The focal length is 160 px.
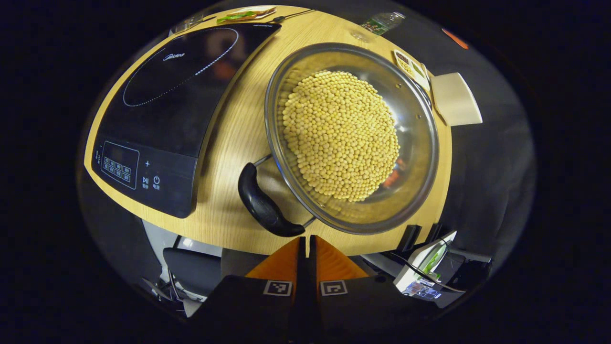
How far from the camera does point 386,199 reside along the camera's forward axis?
0.18 meters

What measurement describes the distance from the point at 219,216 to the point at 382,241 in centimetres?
26.6

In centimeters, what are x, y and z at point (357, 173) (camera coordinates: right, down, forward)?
(6.7, 0.0, 18.7)

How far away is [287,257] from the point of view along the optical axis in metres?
0.10

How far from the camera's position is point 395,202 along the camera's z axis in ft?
0.58

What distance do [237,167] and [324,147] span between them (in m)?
0.10

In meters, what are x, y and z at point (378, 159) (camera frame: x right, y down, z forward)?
(0.102, -0.021, 0.192)

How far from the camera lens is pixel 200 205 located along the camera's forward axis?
0.490 ft

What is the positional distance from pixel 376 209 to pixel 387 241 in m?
0.12

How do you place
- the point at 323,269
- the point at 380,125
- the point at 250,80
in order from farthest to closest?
the point at 380,125 → the point at 250,80 → the point at 323,269

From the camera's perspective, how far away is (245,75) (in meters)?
0.14

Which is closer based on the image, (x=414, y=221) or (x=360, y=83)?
(x=360, y=83)

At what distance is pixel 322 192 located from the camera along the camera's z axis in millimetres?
179

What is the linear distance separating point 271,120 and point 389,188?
186 millimetres

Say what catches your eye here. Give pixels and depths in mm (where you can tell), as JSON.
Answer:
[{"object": "wooden table", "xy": [229, 143], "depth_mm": 151}, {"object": "pot", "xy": [417, 153], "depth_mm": 183}, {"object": "induction cooktop", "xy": [176, 105]}]

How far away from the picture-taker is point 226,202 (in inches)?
6.22

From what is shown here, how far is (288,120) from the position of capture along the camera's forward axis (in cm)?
16.1

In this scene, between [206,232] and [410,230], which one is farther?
[410,230]
